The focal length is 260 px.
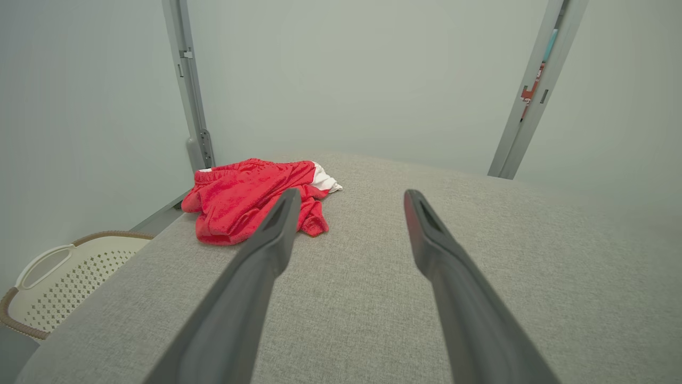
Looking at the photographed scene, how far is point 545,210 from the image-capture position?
0.366 m

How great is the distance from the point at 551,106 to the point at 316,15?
2.133 feet

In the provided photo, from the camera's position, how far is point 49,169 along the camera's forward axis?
18.75 inches

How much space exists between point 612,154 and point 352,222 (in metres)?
0.782

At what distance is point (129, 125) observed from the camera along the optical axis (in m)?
0.622

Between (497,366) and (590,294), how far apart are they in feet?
0.971

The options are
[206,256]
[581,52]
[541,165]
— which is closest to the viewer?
[206,256]

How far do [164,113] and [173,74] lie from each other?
0.114m

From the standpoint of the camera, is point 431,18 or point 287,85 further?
point 287,85

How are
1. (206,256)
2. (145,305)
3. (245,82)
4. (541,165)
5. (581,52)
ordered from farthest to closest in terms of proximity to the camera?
(245,82) > (541,165) > (581,52) > (206,256) > (145,305)

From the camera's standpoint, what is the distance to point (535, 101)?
0.647m

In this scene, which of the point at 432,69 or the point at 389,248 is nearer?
the point at 389,248

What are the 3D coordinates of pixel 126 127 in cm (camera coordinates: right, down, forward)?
(-52.0, -13.6, 61.6)

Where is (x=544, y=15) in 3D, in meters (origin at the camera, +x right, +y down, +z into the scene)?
(0.462, -0.379, 0.565)

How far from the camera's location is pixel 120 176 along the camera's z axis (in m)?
0.625

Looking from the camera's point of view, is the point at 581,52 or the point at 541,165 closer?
the point at 581,52

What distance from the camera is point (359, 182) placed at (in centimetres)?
40.6

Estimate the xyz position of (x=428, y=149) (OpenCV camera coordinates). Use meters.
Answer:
(0.260, -0.100, 0.770)

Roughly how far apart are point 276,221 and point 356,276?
0.612 ft

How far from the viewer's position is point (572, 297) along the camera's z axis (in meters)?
0.238

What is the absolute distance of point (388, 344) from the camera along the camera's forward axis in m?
0.201

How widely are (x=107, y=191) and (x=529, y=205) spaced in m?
0.861

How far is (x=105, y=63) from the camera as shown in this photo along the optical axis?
21.24 inches
